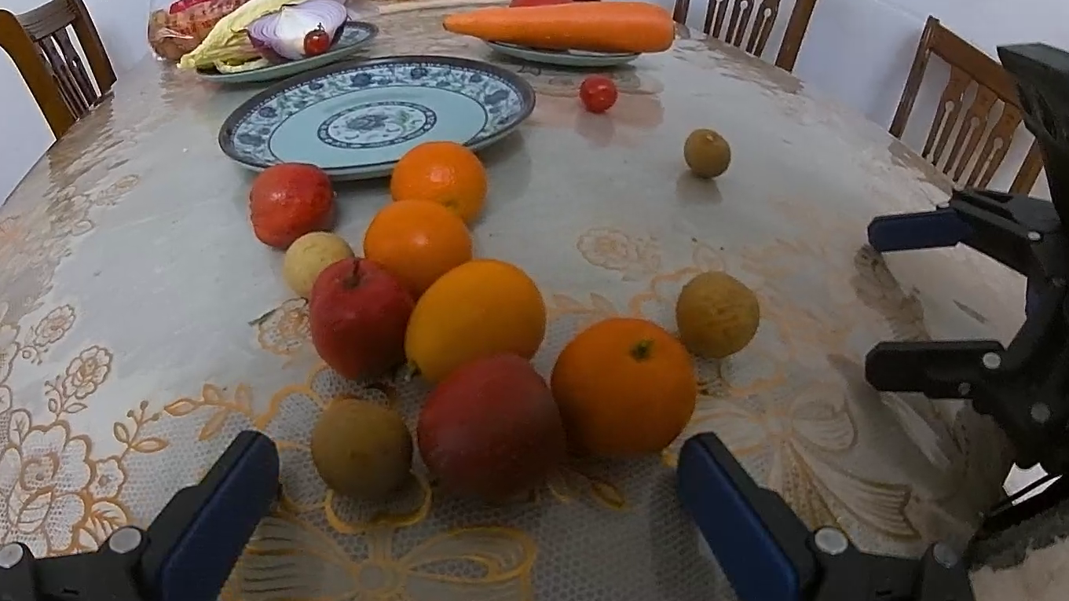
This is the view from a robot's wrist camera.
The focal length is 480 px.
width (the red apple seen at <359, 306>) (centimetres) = 2.6
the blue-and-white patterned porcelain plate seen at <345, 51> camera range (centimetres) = 34.7
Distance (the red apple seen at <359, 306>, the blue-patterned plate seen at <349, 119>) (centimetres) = 18.6
